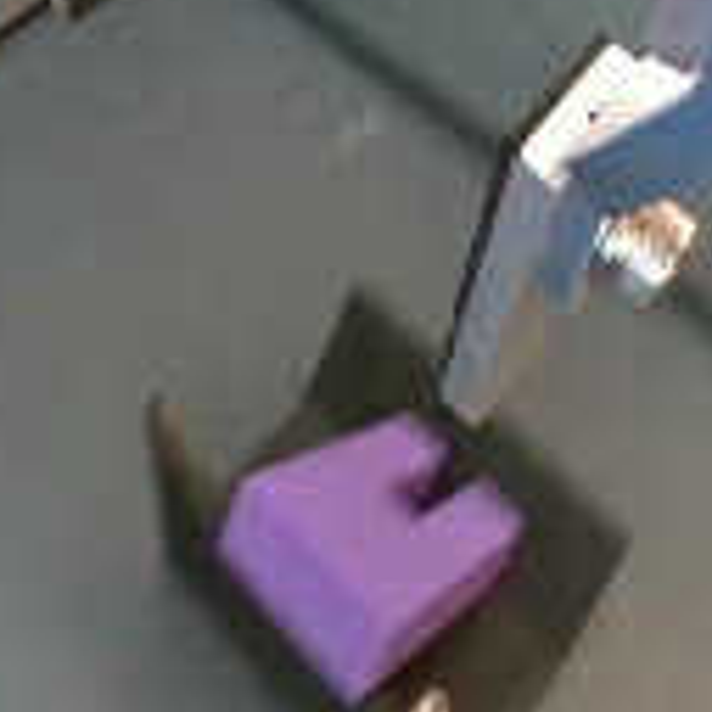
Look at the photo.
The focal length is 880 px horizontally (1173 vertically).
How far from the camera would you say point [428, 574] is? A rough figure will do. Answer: 10 in from the camera.
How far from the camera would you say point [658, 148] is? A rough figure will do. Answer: 4 in from the camera.
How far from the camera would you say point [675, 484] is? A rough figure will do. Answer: 14 in from the camera.
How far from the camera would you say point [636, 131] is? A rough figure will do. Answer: 4 in from the camera.
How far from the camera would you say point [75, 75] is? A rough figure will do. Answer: 18 in from the camera.
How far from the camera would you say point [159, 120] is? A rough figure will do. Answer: 17 in from the camera.
